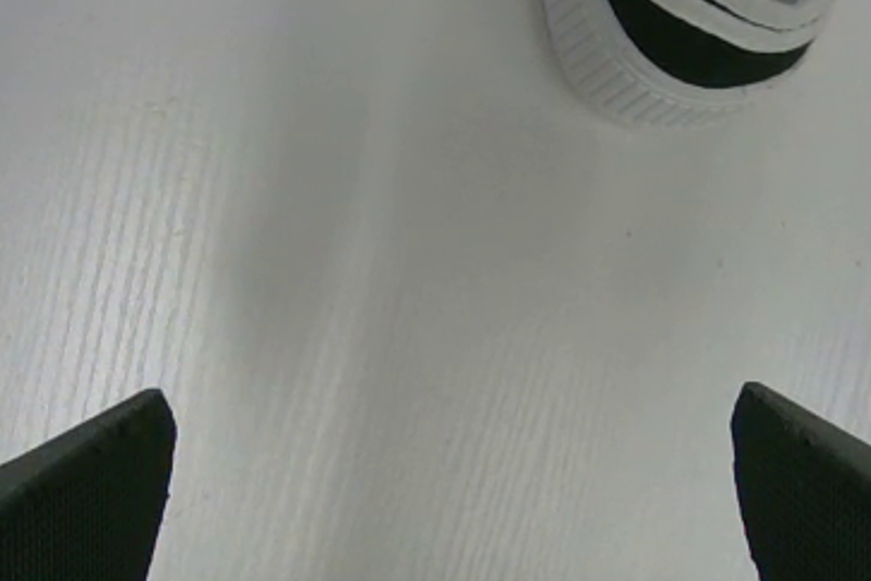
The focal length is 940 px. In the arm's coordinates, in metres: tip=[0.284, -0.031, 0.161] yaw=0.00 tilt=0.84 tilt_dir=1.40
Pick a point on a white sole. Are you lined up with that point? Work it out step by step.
White sole: pixel (603, 63)
Spot straight below the gripper: (364, 325)
Offset right in the image: about 0.066 m
Offset up in the image: about 0.076 m
Image right, in the arm's axes = (cos(yaw), sin(yaw)) = (cos(0.00), sin(0.00)) = (1.000, 0.000)
Image up, in the arm's axes = (-sin(yaw), cos(yaw)) = (0.000, 1.000)
Move = offset right * image right + offset up * image up = 0.066 * (1.000, 0.000) + 0.076 * (0.000, 1.000) = (0.066, 0.076) m
Target = tip + move = (0.284, -0.031) + (0.066, 0.076) = (0.350, 0.045) m
Length of the move = sqrt(0.066^2 + 0.076^2) = 0.101 m
Lined up (within 0.02 m)? 0.101 >= 0.02, so no
